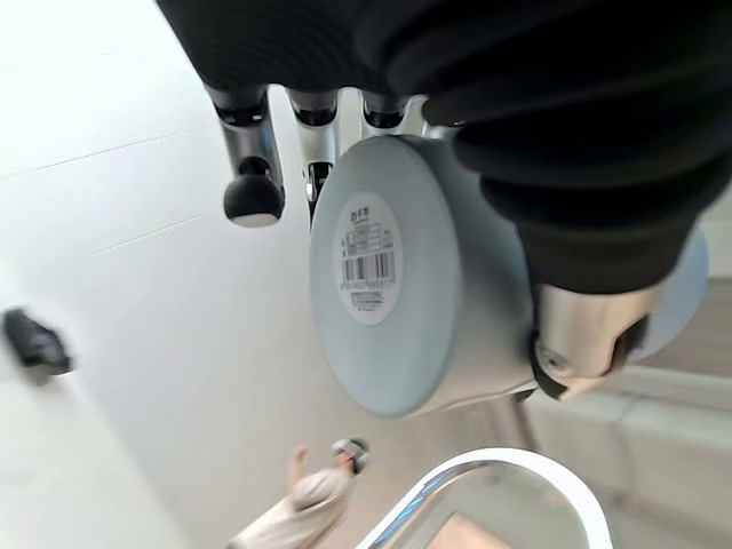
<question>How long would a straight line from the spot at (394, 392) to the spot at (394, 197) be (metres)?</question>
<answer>0.053 metres</answer>
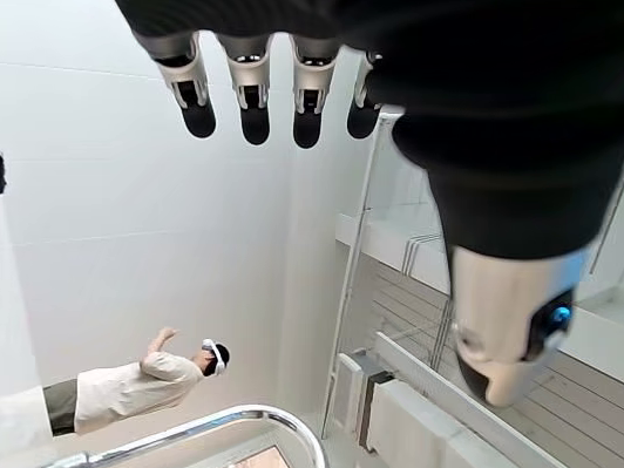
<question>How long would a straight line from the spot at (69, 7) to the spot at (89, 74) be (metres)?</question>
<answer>0.285 metres</answer>
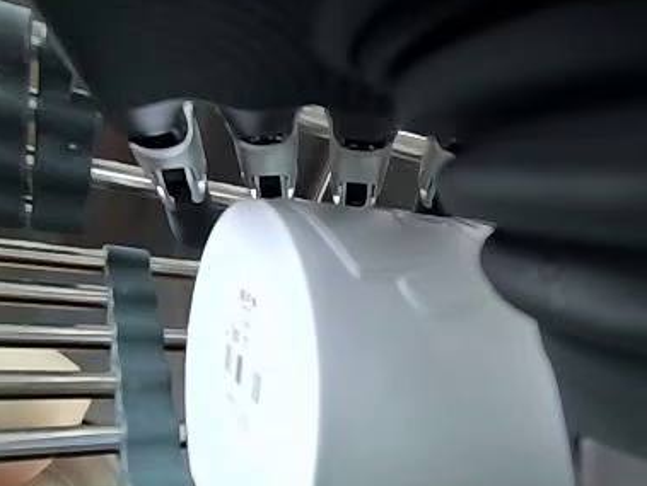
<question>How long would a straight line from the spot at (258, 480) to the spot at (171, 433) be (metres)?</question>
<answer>0.053 metres</answer>
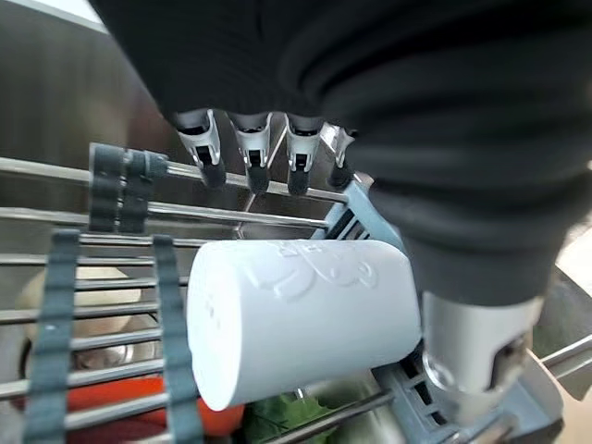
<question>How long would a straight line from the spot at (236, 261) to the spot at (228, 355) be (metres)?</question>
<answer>0.037 metres</answer>
